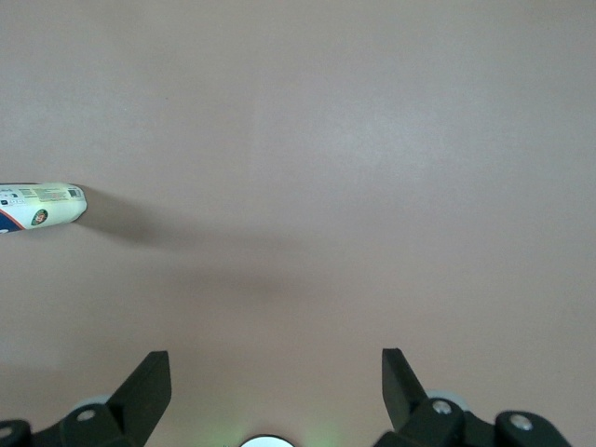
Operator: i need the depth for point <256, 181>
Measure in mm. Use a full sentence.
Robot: From where the picture was taken, point <256, 181> is about 642mm away.
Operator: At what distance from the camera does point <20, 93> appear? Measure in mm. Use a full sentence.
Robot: The scene depth at point <20, 93> is 642mm.
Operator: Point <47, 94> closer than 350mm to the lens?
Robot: No.
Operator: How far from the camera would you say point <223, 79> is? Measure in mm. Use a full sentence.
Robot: The range from the camera to point <223, 79> is 622mm.
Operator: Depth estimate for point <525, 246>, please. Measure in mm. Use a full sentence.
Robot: The camera is separated from point <525, 246> by 628mm.
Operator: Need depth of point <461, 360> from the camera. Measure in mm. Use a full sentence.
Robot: Point <461, 360> sits 662mm from the camera.
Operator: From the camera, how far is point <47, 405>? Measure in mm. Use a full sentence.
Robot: Measured from the camera, point <47, 405> is 722mm away.
